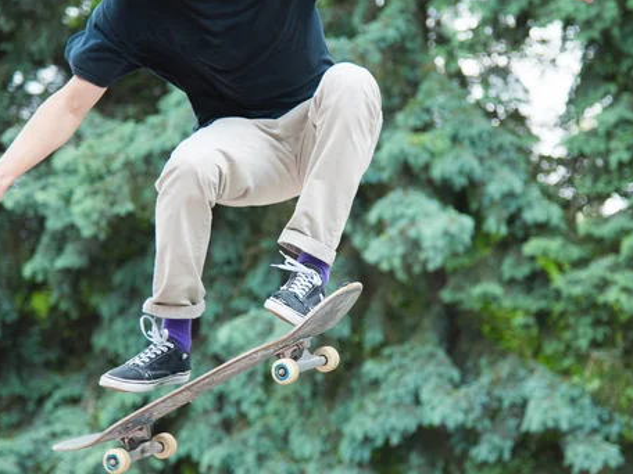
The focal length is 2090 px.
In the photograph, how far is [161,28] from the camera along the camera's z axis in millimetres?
6148

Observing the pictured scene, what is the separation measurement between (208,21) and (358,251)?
1014 centimetres

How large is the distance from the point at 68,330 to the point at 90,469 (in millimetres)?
3648

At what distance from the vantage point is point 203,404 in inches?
656

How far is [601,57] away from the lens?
15.2m

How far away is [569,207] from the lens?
52.5ft

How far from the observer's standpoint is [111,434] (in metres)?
7.48

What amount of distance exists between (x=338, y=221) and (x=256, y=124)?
0.44 meters

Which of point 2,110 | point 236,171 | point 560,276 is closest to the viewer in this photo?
point 236,171

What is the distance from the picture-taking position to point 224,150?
242 inches

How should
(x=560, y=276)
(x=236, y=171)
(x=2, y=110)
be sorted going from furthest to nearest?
(x=2, y=110) → (x=560, y=276) → (x=236, y=171)

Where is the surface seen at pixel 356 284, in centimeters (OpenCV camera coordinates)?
(12, 14, 623)

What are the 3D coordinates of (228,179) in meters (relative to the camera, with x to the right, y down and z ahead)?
(-0.26, -0.17, 6.16)

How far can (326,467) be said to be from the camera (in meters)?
15.9

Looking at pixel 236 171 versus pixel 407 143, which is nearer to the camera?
pixel 236 171

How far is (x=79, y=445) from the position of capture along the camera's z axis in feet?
24.3

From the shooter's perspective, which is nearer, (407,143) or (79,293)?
(407,143)

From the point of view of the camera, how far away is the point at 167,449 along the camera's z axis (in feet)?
24.8

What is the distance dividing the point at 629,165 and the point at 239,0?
912 cm

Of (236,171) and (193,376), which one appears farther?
(193,376)

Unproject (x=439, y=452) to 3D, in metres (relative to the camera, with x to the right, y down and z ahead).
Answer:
(0.95, 1.67, 16.18)

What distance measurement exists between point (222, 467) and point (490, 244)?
269 cm

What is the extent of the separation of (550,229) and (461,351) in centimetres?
158
